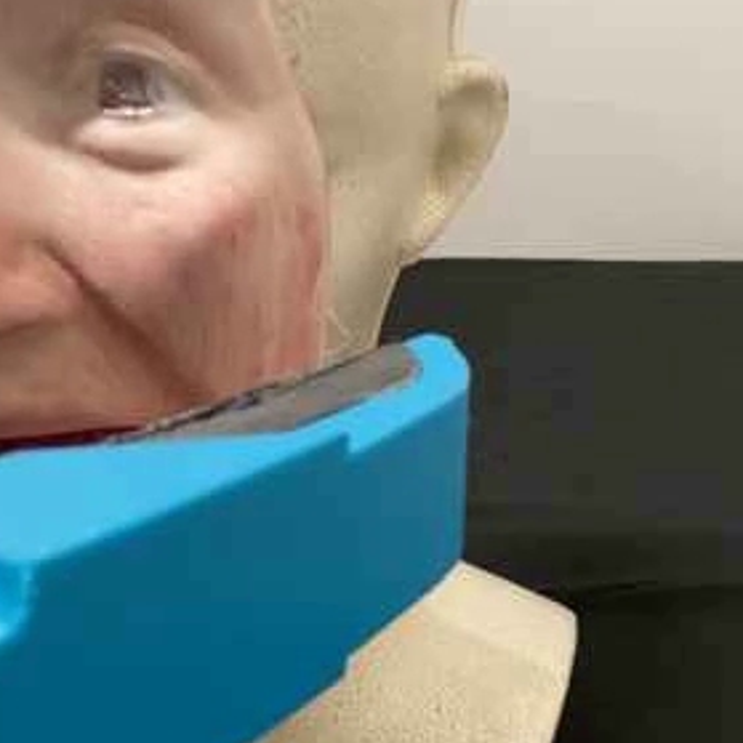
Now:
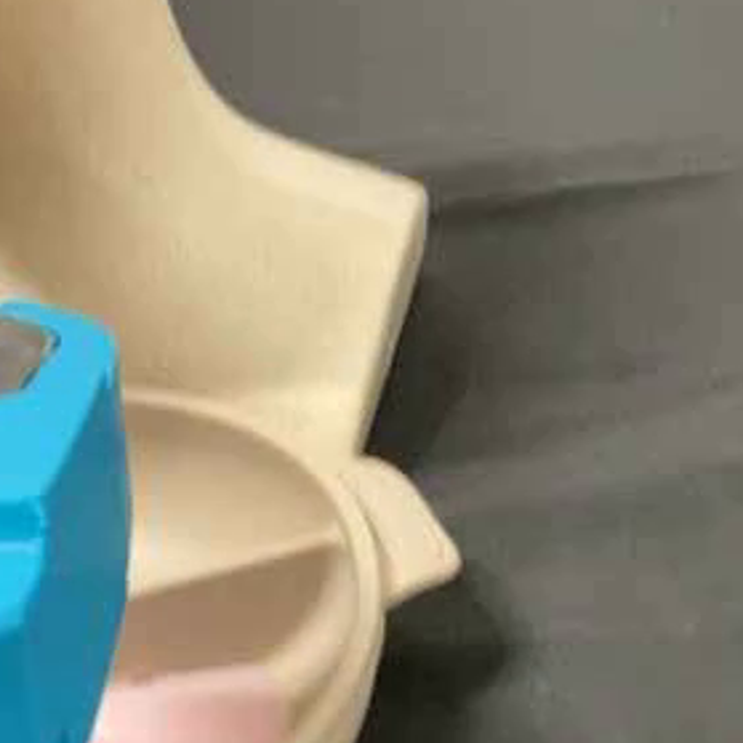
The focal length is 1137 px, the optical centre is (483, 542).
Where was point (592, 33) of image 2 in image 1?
[717, 404]
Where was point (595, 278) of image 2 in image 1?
[724, 696]
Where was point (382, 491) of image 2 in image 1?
out of view
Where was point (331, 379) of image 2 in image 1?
out of view
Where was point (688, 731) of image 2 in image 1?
out of view
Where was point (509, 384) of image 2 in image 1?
out of view
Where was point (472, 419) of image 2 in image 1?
out of view
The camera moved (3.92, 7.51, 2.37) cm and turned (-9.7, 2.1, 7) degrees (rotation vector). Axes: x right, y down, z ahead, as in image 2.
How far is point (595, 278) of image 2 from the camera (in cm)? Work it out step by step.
Same point in image 1: (724, 696)
Lens distortion: small
Corrected for the turn = (724, 696) rotated by (9.7, -2.1, -7) degrees = (684, 475)
Disparity in y = 475 - 278 = 197 px
Pixels from centre = 475 - 542 = -67 px
Depth = (focal length × move down - pixels from centre × move ahead) / disparity = (1137 × 7.51 - (-67) × 2.37) / 197 = (8538.87 - (-158.79)) / 197 = 8697.66 / 197 = 44.2 cm
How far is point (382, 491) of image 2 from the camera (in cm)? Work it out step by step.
Same point in image 1: out of view, so can't triangulate
Depth ≈ 28.2 cm
